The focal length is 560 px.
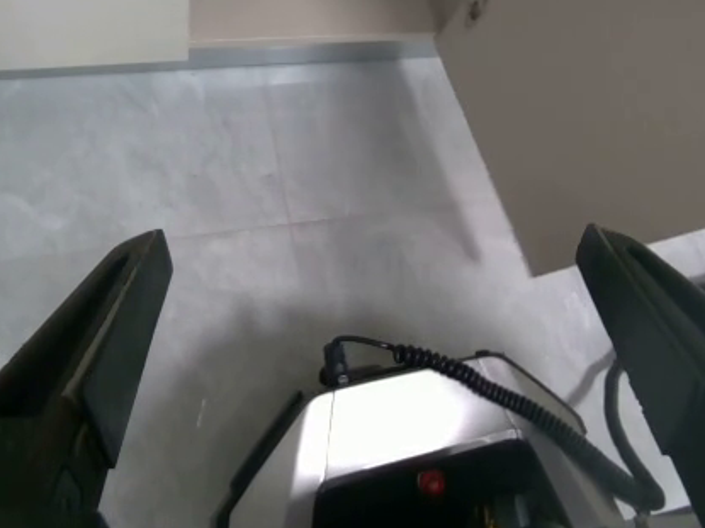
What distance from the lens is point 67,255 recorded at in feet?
2.501

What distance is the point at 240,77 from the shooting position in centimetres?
89.0

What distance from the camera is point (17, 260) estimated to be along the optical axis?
74.2cm

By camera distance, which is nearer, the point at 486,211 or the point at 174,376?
the point at 174,376

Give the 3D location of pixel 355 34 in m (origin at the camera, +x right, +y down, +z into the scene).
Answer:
(0.004, -0.339, 0.818)

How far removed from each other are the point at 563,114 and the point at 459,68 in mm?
211

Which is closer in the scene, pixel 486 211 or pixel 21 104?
pixel 21 104

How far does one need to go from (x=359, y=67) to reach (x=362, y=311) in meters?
0.425

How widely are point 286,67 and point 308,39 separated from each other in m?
0.134

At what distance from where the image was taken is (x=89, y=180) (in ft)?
2.588

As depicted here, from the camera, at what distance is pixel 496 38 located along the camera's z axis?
748mm

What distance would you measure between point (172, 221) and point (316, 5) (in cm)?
38.1

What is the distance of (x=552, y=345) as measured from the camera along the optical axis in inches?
37.68

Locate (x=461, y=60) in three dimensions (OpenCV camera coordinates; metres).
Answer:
(0.162, -0.305, 0.831)

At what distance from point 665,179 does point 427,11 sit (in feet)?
1.502

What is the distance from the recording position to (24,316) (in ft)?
2.398

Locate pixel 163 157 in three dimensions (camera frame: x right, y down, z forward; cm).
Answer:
(-28.6, -16.2, 82.8)

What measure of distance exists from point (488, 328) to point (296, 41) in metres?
0.543

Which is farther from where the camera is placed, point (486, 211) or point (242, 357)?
point (486, 211)

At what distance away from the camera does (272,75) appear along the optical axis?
0.907m

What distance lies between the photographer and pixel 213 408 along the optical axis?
0.777m
